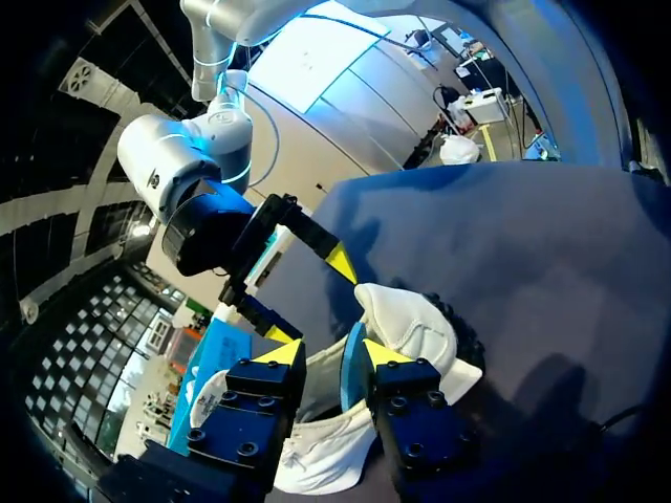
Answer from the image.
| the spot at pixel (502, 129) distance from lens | 49.4 in |
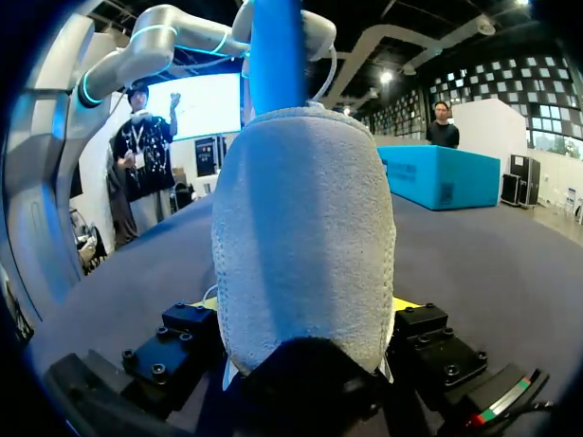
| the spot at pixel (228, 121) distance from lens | 65.9 in |
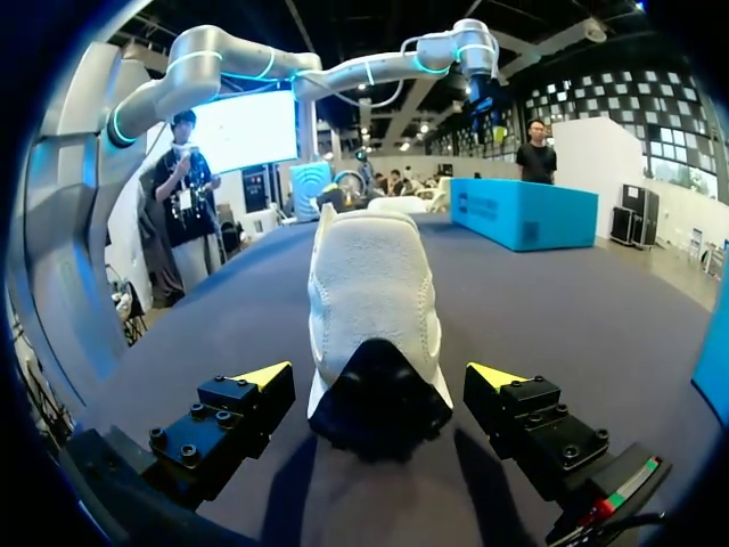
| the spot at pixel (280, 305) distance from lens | 11.3 in |
